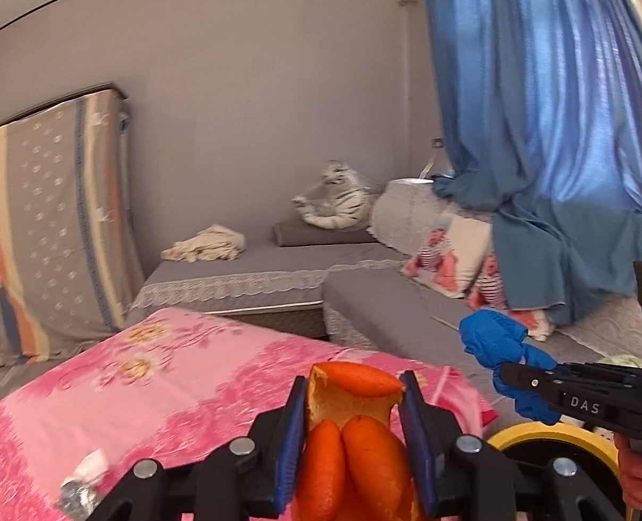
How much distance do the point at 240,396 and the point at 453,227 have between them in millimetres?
1256

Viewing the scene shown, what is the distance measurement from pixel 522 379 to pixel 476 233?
1.23m

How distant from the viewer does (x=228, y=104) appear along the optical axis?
2180mm

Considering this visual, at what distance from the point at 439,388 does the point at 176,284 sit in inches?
53.33

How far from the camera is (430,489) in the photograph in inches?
2.23

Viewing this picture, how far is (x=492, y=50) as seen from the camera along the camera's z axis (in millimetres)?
1280

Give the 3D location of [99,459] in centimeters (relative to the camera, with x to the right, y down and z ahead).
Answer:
(-26.7, 21.4, 26.0)

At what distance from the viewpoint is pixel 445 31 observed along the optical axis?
5.693ft

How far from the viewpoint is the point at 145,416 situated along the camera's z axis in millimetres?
392

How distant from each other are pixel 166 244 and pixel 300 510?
2469 mm

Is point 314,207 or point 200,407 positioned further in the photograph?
point 314,207

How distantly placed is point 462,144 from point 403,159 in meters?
0.94

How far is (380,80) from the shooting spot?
244.8cm

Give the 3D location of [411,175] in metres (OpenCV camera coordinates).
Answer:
(0.767, -0.753, 2.705)

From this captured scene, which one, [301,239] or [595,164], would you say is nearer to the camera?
[595,164]

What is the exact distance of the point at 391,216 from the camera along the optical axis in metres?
2.19

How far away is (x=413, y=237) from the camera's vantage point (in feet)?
6.27

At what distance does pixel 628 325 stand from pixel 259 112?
8.183ft

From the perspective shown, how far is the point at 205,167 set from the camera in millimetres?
2234

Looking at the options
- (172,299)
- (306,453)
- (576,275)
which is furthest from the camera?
(172,299)

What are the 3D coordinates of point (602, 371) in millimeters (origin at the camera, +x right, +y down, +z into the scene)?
(217, 79, 172)

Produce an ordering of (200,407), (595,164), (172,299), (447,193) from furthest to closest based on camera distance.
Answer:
(447,193) > (172,299) > (595,164) > (200,407)

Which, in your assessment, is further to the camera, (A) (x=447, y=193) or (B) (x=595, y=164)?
(A) (x=447, y=193)
